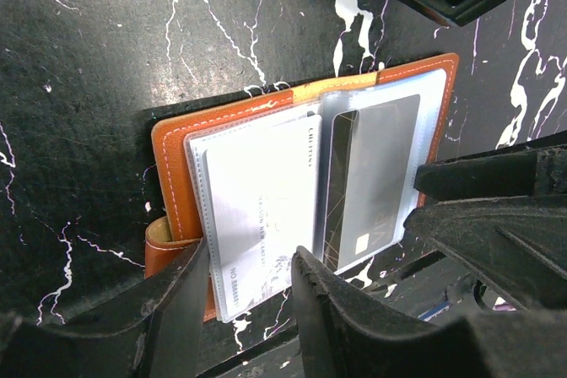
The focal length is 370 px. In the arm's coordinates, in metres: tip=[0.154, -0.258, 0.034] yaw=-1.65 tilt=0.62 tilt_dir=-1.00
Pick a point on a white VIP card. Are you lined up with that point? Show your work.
White VIP card: at (261, 162)
Where the gripper would land, going straight down: (238, 239)
Error right in the picture ~ 0.012 m
Error up in the picture ~ 0.032 m
Picture right, in the arm's axes = (cos(yaw), sin(yaw)) = (cos(-1.65), sin(-1.65)) = (-0.079, -0.997)
Picture up, in the arm's axes = (-sin(yaw), cos(yaw)) = (0.997, -0.079)
Move = error right * picture right + error up * picture up = 0.012 * (-0.079, -0.997) + 0.032 * (0.997, -0.079) = (0.031, -0.014) m
Target = tip + move = (0.154, -0.258) + (0.031, -0.014) = (0.185, -0.272) m
Length of the move = sqrt(0.031**2 + (-0.014)**2) = 0.034 m
Lined up (within 0.02 m)? 0.034 >= 0.02, so no
